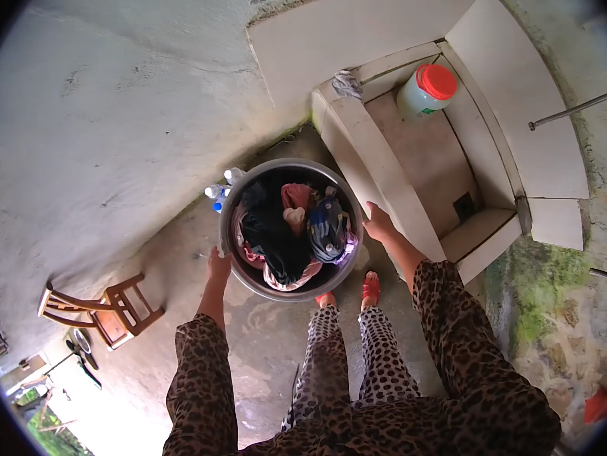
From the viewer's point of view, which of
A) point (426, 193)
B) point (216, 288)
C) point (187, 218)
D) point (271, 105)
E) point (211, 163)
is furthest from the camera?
point (187, 218)

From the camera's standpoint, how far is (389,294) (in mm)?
1165

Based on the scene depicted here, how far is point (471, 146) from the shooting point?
2.575 feet

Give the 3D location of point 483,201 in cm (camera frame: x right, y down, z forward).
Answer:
(91.8, -12.2, 92.8)

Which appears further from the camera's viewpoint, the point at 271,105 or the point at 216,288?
the point at 271,105

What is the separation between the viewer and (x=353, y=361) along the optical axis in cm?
114.1

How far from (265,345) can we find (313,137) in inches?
44.08

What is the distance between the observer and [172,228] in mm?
1122

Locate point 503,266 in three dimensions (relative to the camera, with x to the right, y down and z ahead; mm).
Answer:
(1302, 282, 1097)

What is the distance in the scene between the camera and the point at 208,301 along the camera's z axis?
455mm

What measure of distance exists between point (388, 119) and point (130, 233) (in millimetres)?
1286

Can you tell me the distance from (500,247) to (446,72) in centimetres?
71.8

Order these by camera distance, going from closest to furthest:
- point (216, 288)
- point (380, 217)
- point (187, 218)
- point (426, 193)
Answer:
point (216, 288) < point (380, 217) < point (426, 193) < point (187, 218)

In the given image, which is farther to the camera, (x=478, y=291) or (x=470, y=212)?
(x=478, y=291)

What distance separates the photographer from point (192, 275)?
1.159 metres

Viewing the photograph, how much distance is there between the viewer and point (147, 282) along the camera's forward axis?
1.136 metres

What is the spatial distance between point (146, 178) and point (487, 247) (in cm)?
124.1

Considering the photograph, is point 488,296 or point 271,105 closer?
point 271,105

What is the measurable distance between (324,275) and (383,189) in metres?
0.327

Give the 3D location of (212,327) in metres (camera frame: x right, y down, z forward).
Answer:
(-0.169, 0.185, 0.380)

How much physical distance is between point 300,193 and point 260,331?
0.857m

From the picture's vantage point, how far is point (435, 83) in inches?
23.65

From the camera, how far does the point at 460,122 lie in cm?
77.7
